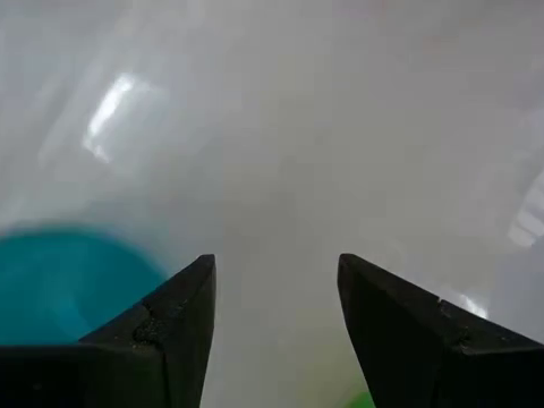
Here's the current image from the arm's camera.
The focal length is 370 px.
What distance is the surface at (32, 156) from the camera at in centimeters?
approximately 18.2 centimeters

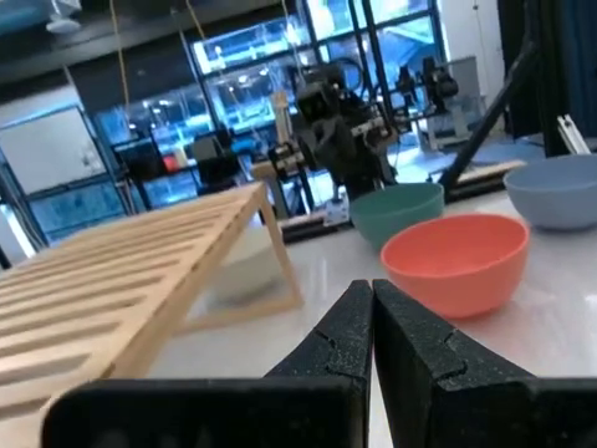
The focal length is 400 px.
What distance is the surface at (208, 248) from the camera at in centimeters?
approximately 30.0 centimeters

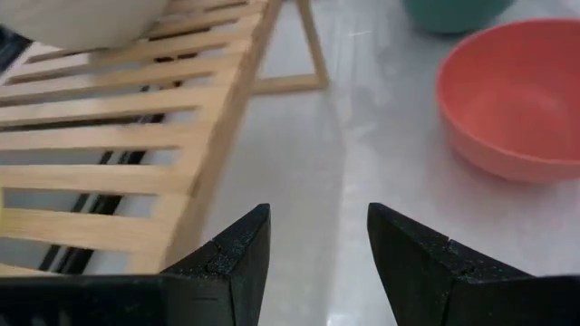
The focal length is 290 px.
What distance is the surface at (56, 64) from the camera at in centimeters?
approximately 24.3 centimeters

